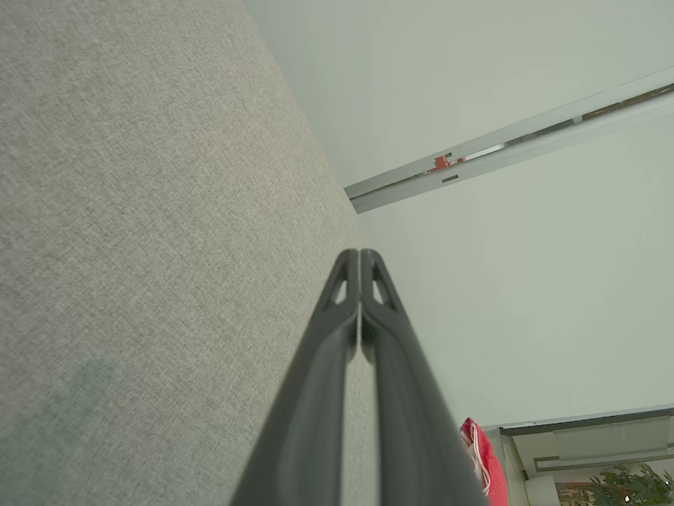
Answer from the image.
Can you measure the surface at 38,379 to the surface at 1,263?
[a] 10cm
[b] 4cm
-> b
Depth estimate for the surface at 445,272, please.
[a] 175cm
[b] 701cm
[c] 88cm
[d] 351cm
-> c
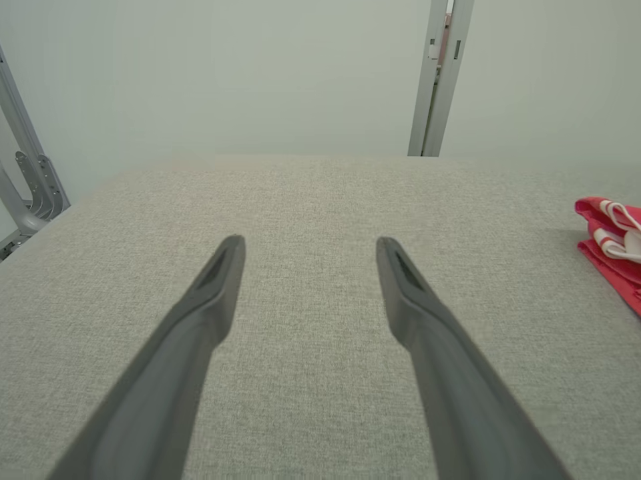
Can you measure the surface at 469,115 to the surface at 35,89?
[a] 229cm
[b] 107cm
-> b
Depth estimate for the surface at 463,55, please.
[a] 15cm
[b] 142cm
[c] 68cm
[d] 32cm
-> c
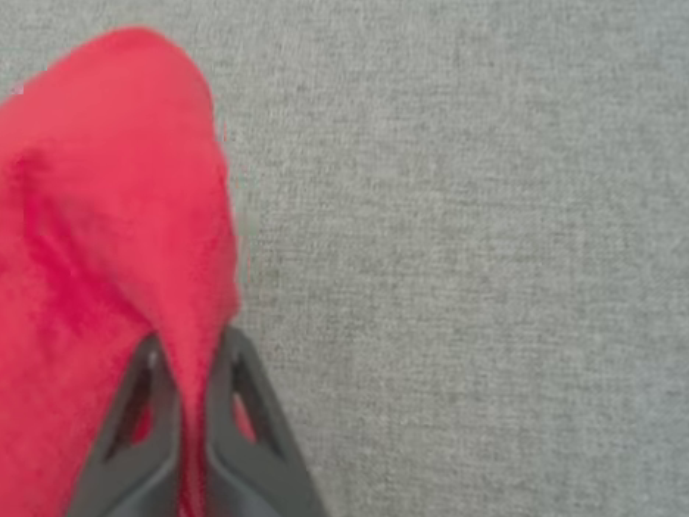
Can you measure the surface at 651,117 to the surface at 493,92?
[a] 15cm
[b] 2cm
[c] 8cm
[d] 4cm
-> d
Depth estimate for the surface at 342,143, please.
[a] 20cm
[b] 9cm
-> a
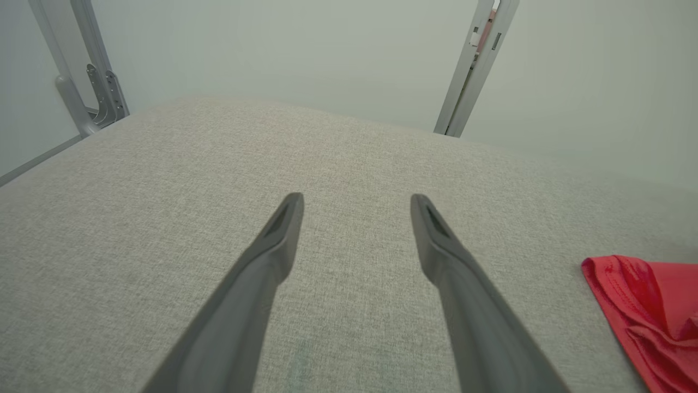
Can you measure the surface at 608,143 to the surface at 573,20?
[a] 49cm
[b] 35cm
-> b
Depth estimate for the surface at 608,143, please.
[a] 68cm
[b] 131cm
[c] 252cm
[d] 485cm
-> a
